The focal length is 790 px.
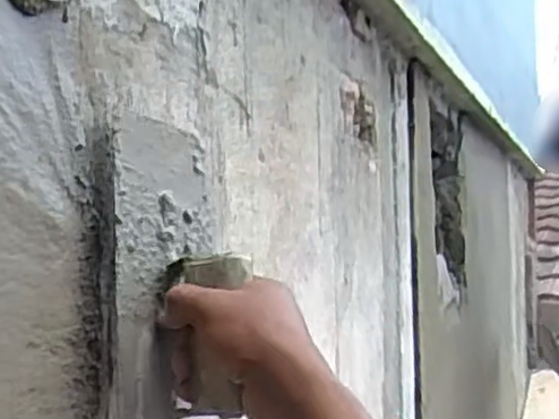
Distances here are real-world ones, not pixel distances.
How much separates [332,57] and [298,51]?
15.4 centimetres

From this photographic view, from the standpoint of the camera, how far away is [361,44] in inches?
52.34

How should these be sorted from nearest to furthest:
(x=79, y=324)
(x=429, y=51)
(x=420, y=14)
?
(x=79, y=324) → (x=420, y=14) → (x=429, y=51)

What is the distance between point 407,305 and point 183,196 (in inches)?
40.92

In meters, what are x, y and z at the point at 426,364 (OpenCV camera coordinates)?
(0.304, 0.321, 1.651)

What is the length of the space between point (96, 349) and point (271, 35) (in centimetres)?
48.2

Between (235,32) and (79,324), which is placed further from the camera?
(235,32)

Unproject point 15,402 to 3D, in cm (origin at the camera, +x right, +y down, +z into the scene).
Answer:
(-15.9, 11.6, 46.9)

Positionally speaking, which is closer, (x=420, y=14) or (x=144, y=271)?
(x=144, y=271)

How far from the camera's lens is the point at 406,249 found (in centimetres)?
157.5

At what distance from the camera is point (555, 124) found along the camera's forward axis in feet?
8.533

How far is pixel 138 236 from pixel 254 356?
0.133 meters

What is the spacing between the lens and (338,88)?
1.194 metres

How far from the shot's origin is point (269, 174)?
0.892 m

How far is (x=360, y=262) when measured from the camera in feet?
4.142

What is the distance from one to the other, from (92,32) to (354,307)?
76.5cm

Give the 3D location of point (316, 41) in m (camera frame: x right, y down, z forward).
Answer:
(0.049, -0.226, 1.082)

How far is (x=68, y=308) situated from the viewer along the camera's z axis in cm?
52.0

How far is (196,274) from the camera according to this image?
1.765 ft

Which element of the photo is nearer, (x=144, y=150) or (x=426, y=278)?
(x=144, y=150)

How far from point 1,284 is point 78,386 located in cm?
10.3

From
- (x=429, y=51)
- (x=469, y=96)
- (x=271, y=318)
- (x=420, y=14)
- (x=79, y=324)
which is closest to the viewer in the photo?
(x=271, y=318)

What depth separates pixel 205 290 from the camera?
50.8 cm
